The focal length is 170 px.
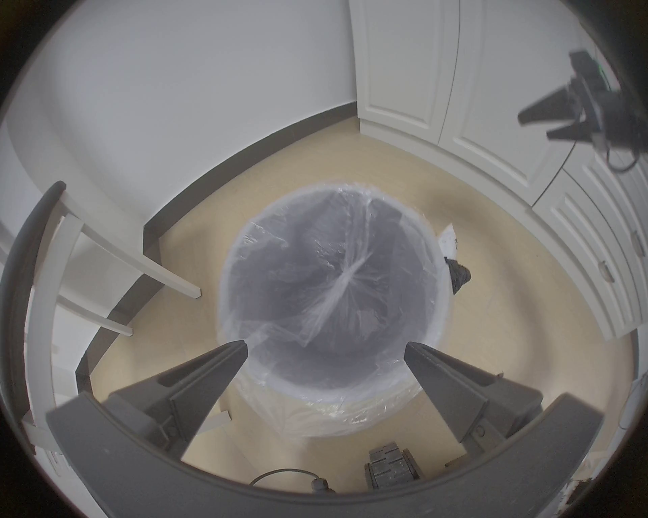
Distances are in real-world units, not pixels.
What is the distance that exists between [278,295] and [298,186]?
0.477 meters

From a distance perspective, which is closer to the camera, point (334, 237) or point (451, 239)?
point (334, 237)

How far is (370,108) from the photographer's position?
0.588m

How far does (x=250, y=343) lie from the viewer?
142mm

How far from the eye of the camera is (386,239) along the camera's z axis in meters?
0.208

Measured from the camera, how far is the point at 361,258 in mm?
247

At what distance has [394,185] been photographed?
543 mm

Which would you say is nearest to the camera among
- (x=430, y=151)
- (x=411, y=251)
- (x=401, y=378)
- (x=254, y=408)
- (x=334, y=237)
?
(x=401, y=378)

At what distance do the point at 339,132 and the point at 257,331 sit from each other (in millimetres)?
977

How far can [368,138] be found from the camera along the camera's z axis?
2.356 ft

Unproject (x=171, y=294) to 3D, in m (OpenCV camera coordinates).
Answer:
(-0.497, 0.114, 0.446)

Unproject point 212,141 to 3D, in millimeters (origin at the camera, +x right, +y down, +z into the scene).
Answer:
(-438, -463, 526)

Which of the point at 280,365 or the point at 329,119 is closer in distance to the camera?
the point at 280,365

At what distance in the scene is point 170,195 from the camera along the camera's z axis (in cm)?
53.4

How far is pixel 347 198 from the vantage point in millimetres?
211

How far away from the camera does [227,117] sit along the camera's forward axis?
19.57 inches

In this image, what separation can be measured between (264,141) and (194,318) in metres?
0.755

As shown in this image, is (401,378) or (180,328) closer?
(401,378)

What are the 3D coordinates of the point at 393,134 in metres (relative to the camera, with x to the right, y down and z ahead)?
(0.298, -0.542, 0.622)

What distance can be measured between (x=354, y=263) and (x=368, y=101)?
76.5 cm

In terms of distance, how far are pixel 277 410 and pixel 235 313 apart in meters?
0.290

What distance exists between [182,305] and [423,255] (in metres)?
0.608

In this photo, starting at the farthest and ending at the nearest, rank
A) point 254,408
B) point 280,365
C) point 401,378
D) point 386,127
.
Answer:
point 386,127, point 254,408, point 280,365, point 401,378
